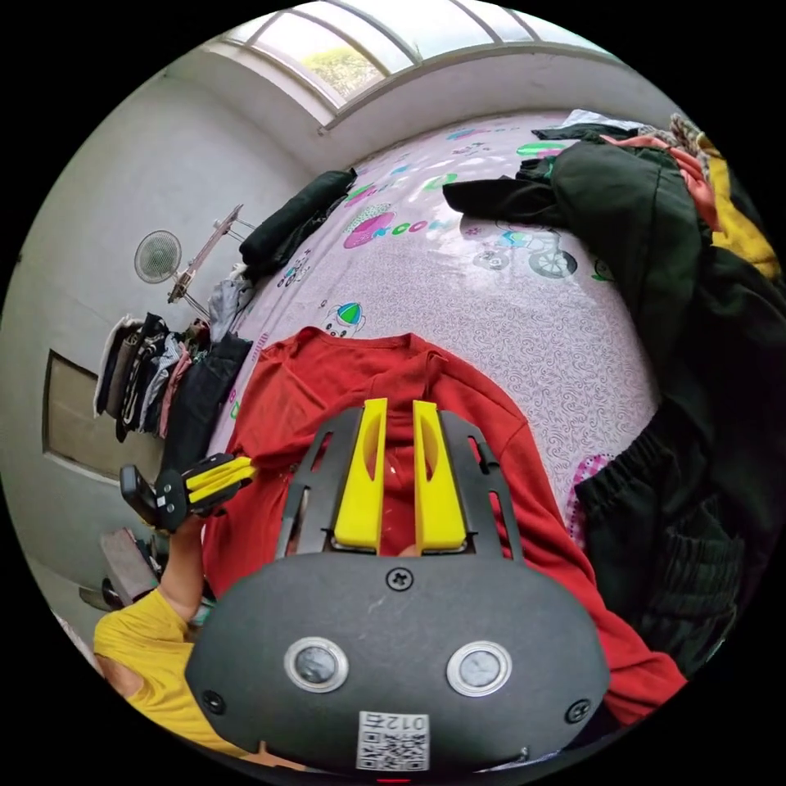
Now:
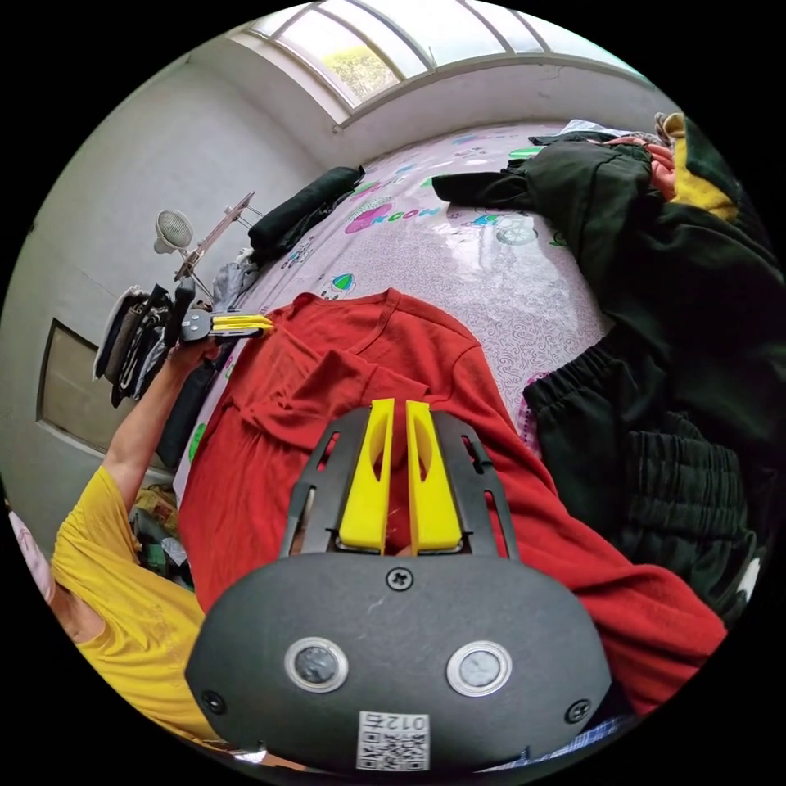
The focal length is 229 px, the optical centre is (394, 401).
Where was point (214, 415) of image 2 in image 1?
hidden
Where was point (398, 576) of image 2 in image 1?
on the gripper
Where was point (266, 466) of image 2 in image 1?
hidden
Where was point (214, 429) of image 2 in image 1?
hidden
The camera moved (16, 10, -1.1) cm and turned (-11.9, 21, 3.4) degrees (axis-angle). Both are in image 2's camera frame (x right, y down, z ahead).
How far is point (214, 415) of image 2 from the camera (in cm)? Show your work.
In image 1: hidden, so can't triangulate
Depth: about 49.6 cm
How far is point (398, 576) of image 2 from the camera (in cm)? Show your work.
In image 1: it moves with the camera, so can't triangulate
Depth: about 4.6 cm
